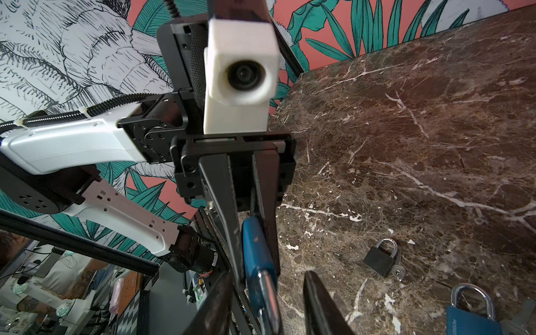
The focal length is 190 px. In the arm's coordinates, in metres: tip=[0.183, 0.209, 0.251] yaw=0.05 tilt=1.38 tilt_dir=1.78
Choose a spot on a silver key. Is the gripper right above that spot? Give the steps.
Silver key: at (397, 270)
Going straight down, the gripper lands at: (263, 281)
Gap right in the picture ≈ 0.041 m
Gap up in the picture ≈ 0.072 m
Picture right, in the arm's axes = (cos(yaw), sin(yaw)) = (cos(0.05), sin(0.05)) = (0.999, 0.050)
Picture up, in the arm's axes = (-sin(yaw), cos(yaw)) = (-0.050, 0.999)
Move = gap right * picture right + gap up * picture up = 0.041 * (0.999, 0.050) + 0.072 * (-0.050, 0.999) = (0.037, 0.074) m
New position = tip + move = (0.183, 0.209) + (0.037, 0.074) = (0.220, 0.283) m
Length of the move = sqrt(0.037^2 + 0.074^2) = 0.083 m
Lined up (within 0.02 m)? 0.083 >= 0.02, so no
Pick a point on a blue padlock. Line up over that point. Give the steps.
Blue padlock: at (464, 322)
Going straight down, the gripper lands at: (263, 281)
Gap right in the picture ≈ 0.077 m
Gap up in the picture ≈ 0.010 m, after correcting for the viewing angle (in raw pixels, the point is below the landing spot)
Picture right, in the arm's axes = (cos(yaw), sin(yaw)) = (cos(0.05), sin(0.05)) = (0.999, 0.050)
Picture up, in the arm's axes = (-sin(yaw), cos(yaw)) = (-0.050, 0.999)
Move = gap right * picture right + gap up * picture up = 0.077 * (0.999, 0.050) + 0.010 * (-0.050, 0.999) = (0.076, 0.014) m
New position = tip + move = (0.183, 0.209) + (0.076, 0.014) = (0.259, 0.223) m
Length of the move = sqrt(0.076^2 + 0.014^2) = 0.077 m
Already lined up (within 0.02 m)? 0.077 >= 0.02, so no
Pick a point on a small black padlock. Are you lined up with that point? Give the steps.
Small black padlock: at (380, 262)
Going straight down, the gripper lands at: (263, 281)
Gap right in the picture ≈ 0.026 m
Gap up in the picture ≈ 0.084 m
Picture right, in the arm's axes = (cos(yaw), sin(yaw)) = (cos(0.05), sin(0.05)) = (0.999, 0.050)
Picture up, in the arm's axes = (-sin(yaw), cos(yaw)) = (-0.050, 0.999)
Move = gap right * picture right + gap up * picture up = 0.026 * (0.999, 0.050) + 0.084 * (-0.050, 0.999) = (0.022, 0.085) m
New position = tip + move = (0.183, 0.209) + (0.022, 0.085) = (0.205, 0.294) m
Length of the move = sqrt(0.022^2 + 0.085^2) = 0.088 m
Lined up (within 0.02 m)? 0.088 >= 0.02, so no
